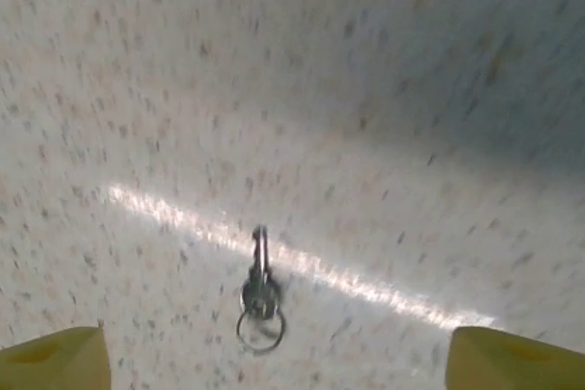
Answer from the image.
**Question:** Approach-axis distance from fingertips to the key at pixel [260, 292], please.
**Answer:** Ignoring sideways offset, the key at pixel [260, 292] is ahead of the fingertips along the gripper's pointing direction by 3 inches.

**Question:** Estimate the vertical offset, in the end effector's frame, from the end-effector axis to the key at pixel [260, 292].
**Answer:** The gripper's vertical error to the key at pixel [260, 292], expressed in its own frame, is 2 inches down.

